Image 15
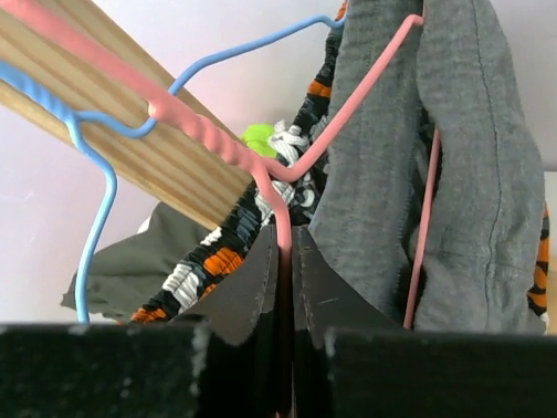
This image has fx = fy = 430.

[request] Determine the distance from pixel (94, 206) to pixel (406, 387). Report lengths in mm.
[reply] around 795 millimeters
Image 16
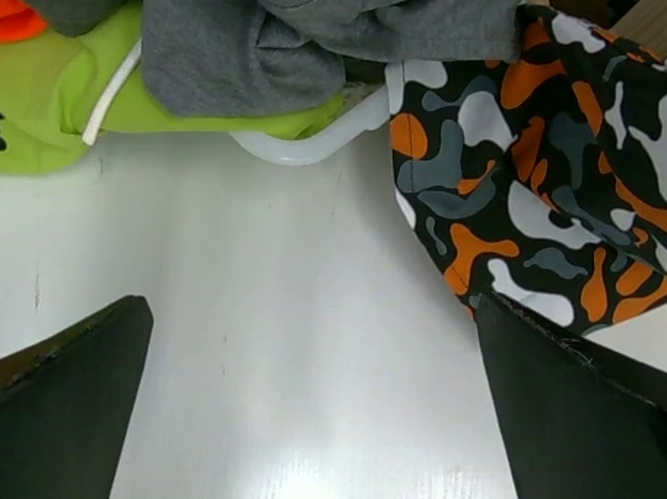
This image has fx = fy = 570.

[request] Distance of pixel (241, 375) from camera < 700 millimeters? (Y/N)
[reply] Y
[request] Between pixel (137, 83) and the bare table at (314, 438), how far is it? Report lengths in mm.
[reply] around 232 millimeters
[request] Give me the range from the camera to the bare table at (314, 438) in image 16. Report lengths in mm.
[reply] around 358 millimeters
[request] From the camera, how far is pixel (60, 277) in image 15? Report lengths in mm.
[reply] around 701 millimeters
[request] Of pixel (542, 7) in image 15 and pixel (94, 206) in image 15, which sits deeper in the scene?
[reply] pixel (94, 206) in image 15
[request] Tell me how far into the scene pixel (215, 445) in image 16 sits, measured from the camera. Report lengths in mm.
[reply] around 345 millimeters
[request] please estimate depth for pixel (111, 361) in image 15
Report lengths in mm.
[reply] around 37 millimeters
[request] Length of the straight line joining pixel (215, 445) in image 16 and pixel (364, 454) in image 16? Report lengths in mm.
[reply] around 92 millimeters
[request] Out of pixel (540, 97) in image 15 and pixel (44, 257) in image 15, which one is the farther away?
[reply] pixel (44, 257) in image 15
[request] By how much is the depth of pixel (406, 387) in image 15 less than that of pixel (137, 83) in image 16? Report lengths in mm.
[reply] 250 millimeters
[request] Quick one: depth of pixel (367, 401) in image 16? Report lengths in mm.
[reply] around 369 millimeters
